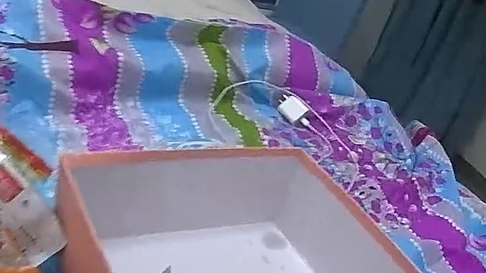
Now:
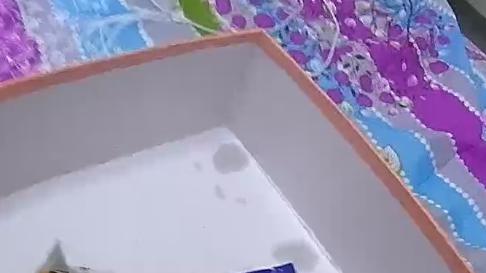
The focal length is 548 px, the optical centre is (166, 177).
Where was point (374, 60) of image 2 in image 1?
[383, 191]
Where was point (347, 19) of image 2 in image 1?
[365, 165]
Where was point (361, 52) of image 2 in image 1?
[374, 184]
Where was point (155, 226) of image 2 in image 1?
[220, 271]
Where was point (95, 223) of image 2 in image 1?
[179, 263]
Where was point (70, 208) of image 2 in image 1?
[162, 252]
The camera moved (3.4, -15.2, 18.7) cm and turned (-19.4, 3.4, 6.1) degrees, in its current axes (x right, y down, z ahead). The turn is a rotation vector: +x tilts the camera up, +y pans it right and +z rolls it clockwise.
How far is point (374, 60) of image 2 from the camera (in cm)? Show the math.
Match in image 1: (383, 191)
Lens distortion: too large to triangulate
Estimated depth ≈ 62.1 cm
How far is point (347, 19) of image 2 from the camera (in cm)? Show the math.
Match in image 1: (365, 165)
Lens distortion: too large to triangulate
Estimated depth ≈ 70.4 cm
